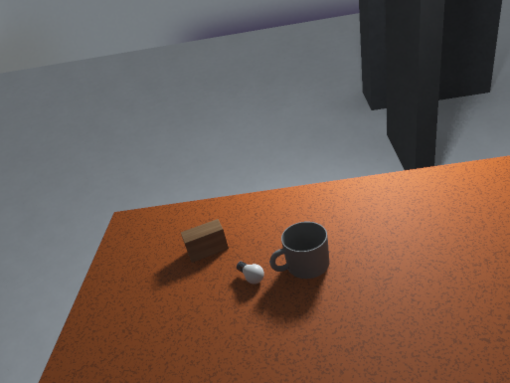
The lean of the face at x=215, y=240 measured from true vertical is 0°.
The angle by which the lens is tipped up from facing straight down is 57°.
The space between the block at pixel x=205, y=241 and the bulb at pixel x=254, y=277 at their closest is 70 mm.
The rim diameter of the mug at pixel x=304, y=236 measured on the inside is 74 mm.
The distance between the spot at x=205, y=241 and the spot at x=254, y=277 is 131 mm.
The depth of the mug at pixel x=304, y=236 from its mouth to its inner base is 61 mm.
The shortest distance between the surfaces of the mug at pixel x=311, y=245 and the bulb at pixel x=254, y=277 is 16 mm.
